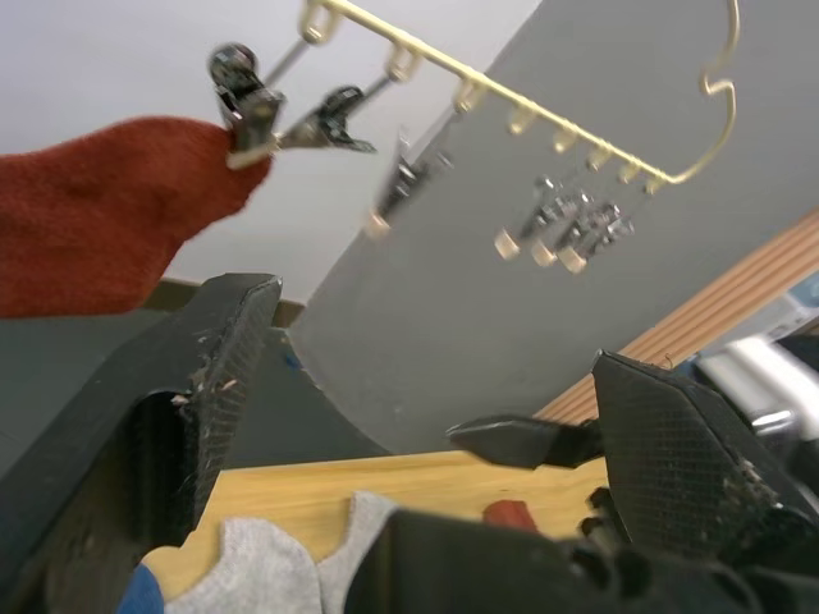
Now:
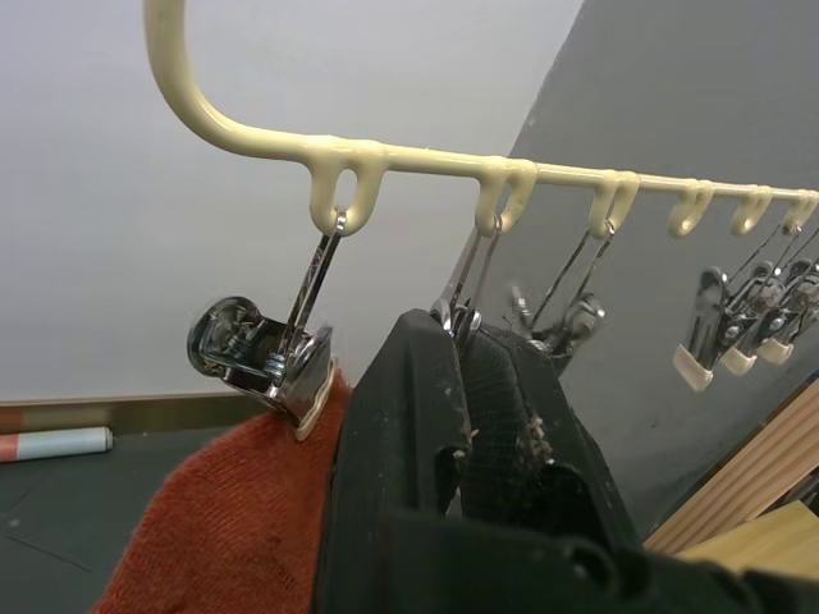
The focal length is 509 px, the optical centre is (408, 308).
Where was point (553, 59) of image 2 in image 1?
[499, 35]
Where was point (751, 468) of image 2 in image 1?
[566, 407]
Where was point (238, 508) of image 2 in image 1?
moved
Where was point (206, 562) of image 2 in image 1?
moved
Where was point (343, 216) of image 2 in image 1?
moved
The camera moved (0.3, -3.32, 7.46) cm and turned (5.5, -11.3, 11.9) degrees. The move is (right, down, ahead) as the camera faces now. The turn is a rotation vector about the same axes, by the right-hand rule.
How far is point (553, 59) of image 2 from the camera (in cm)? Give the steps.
Same point in image 1: (499, 35)
Lens distortion: small
With the camera's turn undone = (499, 35) rotated by (-5.5, 11.3, -11.9) degrees = (545, 62)
Disparity in x = 545 - 553 = -8 px, too small to triangulate
Depth by eye ~ 92.5 cm
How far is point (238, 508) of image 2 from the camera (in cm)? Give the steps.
Same point in image 1: it moved, so can't triangulate
Depth by eye ~ 11.2 cm
